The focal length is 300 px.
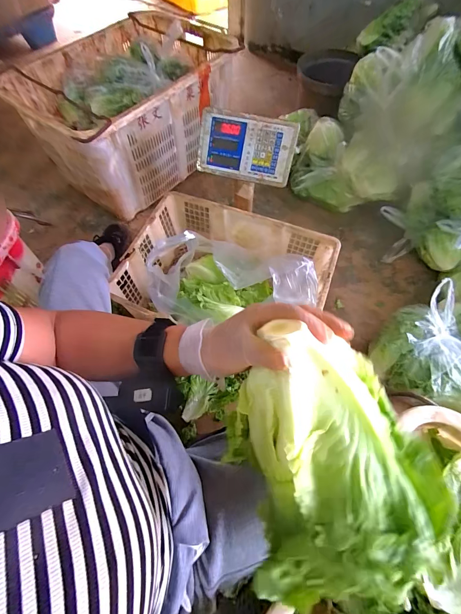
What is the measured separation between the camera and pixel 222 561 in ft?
1.241

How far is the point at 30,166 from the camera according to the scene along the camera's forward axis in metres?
1.322

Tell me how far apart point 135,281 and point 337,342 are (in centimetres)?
60.2

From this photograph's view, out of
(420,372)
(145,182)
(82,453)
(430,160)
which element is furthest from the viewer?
(145,182)

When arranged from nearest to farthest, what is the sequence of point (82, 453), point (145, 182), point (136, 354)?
point (82, 453) → point (136, 354) → point (145, 182)

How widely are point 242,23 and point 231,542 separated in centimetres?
222.5

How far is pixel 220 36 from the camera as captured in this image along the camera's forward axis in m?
0.956

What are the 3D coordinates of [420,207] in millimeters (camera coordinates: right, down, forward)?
(562, -295, 896)

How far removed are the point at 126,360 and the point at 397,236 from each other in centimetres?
97.1

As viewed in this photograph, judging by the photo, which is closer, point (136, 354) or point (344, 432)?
point (344, 432)

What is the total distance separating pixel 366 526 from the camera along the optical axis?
231mm

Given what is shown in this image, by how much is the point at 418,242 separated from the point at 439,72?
508mm

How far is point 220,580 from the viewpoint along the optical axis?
0.384m

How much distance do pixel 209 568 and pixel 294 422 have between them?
280mm

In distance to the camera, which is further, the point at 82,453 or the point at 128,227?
the point at 128,227

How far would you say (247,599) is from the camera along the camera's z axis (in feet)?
1.970

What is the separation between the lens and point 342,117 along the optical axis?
3.523 ft

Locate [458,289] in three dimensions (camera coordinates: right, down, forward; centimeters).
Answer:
(66.3, -5.2, 88.9)

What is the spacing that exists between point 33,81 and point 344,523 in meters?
1.274

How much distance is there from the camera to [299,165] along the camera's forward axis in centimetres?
112.3

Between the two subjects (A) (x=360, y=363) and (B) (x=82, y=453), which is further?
(A) (x=360, y=363)

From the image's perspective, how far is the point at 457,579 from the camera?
0.360 meters

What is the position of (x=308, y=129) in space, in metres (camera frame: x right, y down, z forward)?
(0.297, -0.679, 1.145)
